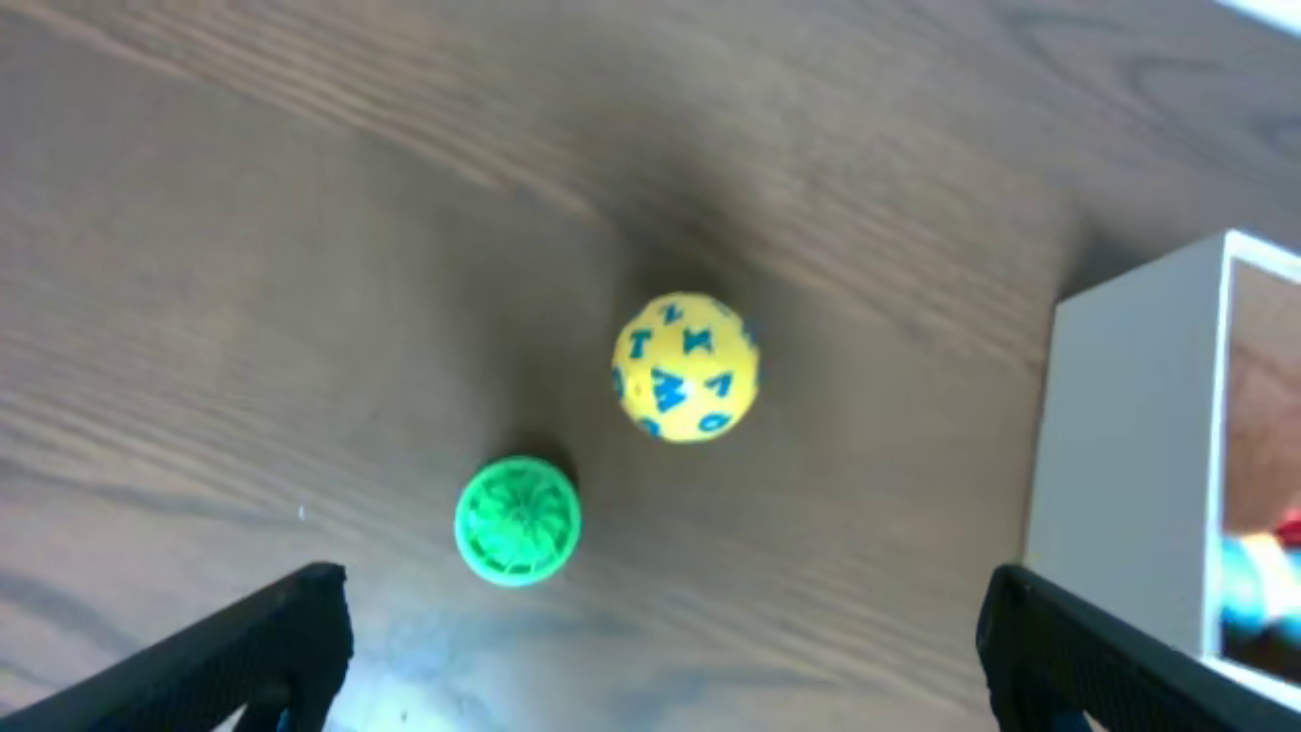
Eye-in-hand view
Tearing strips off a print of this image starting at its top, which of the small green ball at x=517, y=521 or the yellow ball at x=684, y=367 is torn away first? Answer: The yellow ball.
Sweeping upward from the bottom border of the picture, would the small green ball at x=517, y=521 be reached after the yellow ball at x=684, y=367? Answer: No.
